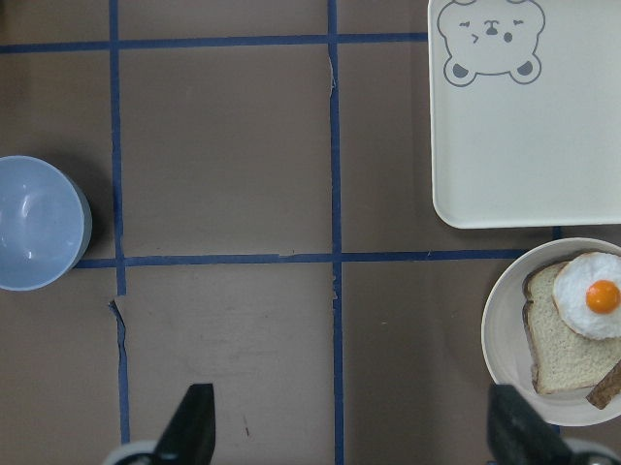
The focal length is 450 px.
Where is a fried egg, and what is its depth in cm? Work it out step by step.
Position in the image: (585, 291)
Edge pixels: (587, 253), (587, 336)
Size in the image = 336 - 253 = 83 px
True size ≈ 8.3 cm
Depth = focal length × true size / size in the image = 450 × 8.3 / 83 = 45.0 cm
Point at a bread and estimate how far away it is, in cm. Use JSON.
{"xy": [570, 360], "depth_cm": 46.2}
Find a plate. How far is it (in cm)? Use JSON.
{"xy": [503, 334], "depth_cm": 48.5}
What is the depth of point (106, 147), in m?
0.490
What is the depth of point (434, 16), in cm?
47.0
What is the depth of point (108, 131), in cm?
48.9
